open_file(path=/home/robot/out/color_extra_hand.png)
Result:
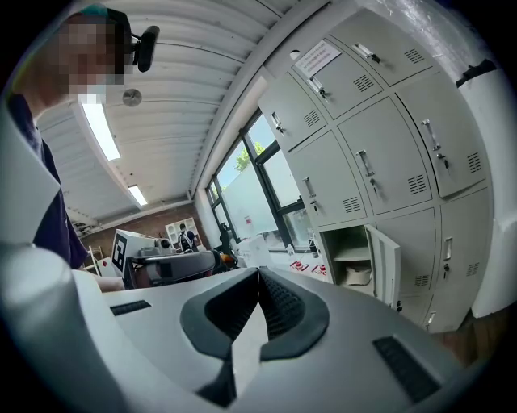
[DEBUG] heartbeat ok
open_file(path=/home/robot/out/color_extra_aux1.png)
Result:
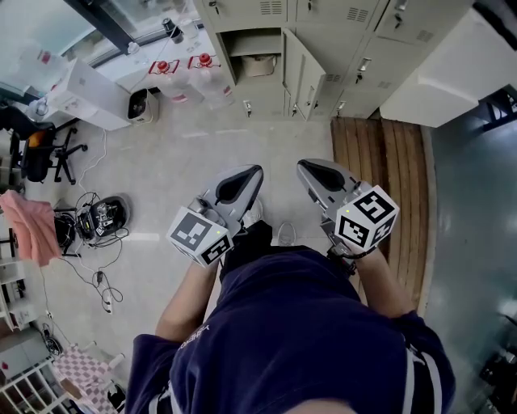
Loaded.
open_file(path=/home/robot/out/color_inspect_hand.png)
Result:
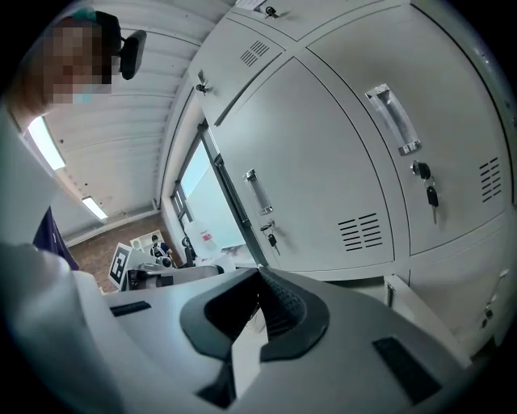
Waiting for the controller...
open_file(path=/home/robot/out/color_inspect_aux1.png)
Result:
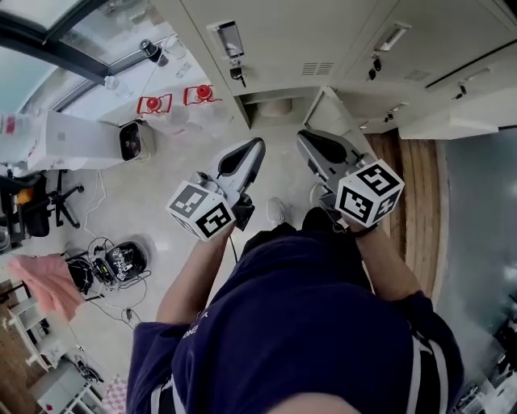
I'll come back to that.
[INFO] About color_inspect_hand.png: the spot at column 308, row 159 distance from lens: 0.19 metres
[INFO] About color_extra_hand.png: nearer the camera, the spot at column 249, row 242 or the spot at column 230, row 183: The spot at column 249, row 242
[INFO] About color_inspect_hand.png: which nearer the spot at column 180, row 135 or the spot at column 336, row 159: The spot at column 336, row 159
